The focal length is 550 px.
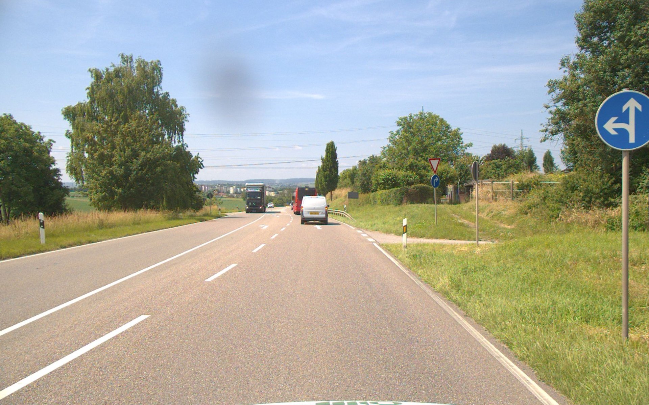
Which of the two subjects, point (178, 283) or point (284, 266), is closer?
point (178, 283)

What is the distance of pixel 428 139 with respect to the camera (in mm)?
73941

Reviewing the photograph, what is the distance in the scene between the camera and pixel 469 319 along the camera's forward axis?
24.1ft

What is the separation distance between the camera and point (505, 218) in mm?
27454

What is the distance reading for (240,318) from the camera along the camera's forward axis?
7.14 meters

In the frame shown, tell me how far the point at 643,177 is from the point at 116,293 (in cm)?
2158

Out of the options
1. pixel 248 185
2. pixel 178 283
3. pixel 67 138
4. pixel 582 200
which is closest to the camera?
pixel 178 283

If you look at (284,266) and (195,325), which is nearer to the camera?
(195,325)

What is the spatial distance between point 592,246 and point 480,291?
545 cm

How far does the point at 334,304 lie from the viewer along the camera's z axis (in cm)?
836

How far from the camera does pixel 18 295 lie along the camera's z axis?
8.95m

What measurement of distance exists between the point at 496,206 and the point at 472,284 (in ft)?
68.8

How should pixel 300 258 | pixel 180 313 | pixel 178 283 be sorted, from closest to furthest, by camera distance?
pixel 180 313 → pixel 178 283 → pixel 300 258

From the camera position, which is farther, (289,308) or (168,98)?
(168,98)

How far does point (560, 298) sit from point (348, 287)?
3.68 meters

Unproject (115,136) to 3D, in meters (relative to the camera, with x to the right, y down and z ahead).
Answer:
(-16.38, -4.60, 41.75)

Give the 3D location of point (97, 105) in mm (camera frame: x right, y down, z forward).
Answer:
(-20850, -8072, 49065)

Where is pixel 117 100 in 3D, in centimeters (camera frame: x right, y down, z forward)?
(-1946, -861, 4997)

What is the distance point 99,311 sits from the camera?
24.9 feet

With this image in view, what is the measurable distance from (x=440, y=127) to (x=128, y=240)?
56.7 m

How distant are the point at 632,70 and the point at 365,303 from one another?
1821cm

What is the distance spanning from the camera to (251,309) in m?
7.83

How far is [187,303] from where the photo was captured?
26.8ft
